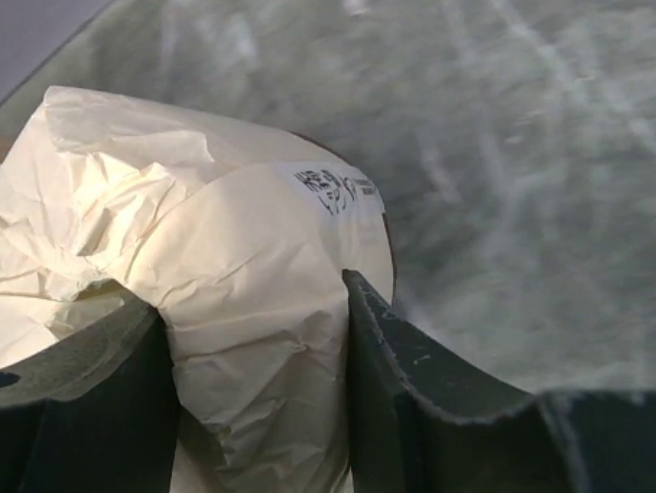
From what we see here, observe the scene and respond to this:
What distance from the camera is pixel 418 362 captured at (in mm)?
88

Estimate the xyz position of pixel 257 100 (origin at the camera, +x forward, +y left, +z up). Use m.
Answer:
(0.273, 0.035, 0.072)

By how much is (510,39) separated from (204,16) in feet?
0.509

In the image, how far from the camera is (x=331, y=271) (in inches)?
4.71

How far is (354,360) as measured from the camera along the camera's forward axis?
0.360 feet

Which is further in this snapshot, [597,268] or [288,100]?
[288,100]

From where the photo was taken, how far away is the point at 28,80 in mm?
352

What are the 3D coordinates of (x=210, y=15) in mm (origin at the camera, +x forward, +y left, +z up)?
(283, 61, 120)

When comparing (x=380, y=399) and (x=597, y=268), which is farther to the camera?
(x=597, y=268)

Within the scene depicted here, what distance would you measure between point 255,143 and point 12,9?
0.258 meters

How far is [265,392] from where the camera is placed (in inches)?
4.38

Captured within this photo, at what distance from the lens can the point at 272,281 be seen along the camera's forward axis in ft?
0.361

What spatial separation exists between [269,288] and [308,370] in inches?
0.72

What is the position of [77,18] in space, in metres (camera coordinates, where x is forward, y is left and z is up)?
(0.323, 0.152, 0.138)

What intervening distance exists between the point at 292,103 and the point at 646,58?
0.143 metres

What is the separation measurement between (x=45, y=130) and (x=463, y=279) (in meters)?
0.166

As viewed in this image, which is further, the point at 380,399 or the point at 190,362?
the point at 190,362

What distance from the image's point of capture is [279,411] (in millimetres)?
114

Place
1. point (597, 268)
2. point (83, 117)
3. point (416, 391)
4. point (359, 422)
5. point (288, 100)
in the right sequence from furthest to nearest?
point (288, 100) > point (597, 268) > point (83, 117) > point (359, 422) > point (416, 391)

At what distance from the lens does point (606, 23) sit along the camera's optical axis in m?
0.206

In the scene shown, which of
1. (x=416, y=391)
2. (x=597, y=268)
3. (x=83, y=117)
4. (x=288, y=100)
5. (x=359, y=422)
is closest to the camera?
(x=416, y=391)

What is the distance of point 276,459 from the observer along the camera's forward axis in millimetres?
116

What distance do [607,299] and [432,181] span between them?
0.078 metres
